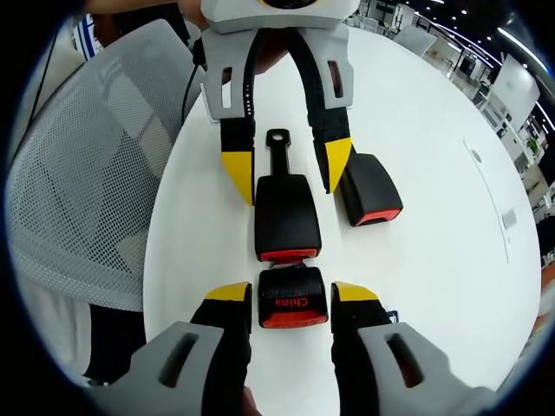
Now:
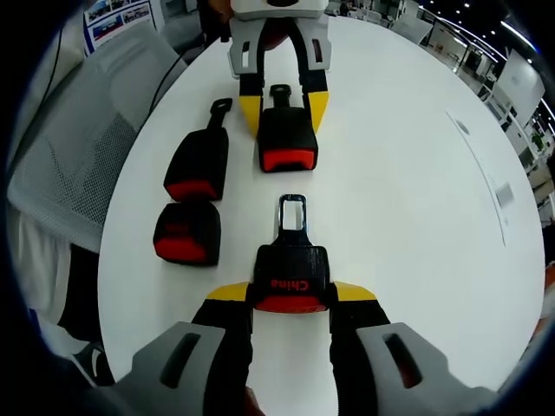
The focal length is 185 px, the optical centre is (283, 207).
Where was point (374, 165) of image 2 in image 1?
[423, 210]
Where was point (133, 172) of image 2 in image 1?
[177, 211]
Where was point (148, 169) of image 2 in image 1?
[200, 210]
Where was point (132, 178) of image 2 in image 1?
[177, 220]
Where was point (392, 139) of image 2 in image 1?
[431, 181]
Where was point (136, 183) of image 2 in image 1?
[186, 227]
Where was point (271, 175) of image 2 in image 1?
[354, 226]
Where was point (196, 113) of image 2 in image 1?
hidden
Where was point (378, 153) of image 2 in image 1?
[425, 197]
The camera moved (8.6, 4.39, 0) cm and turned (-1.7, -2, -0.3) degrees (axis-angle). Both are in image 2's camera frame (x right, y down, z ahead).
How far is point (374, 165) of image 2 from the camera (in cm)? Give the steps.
Match in image 1: (423, 210)
Lens distortion: too large to triangulate
Depth by eye ≈ 17.6 cm
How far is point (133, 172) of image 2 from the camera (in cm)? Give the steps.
Match in image 1: (177, 211)
Lens distortion: too large to triangulate
Depth by eye ≈ 17.7 cm
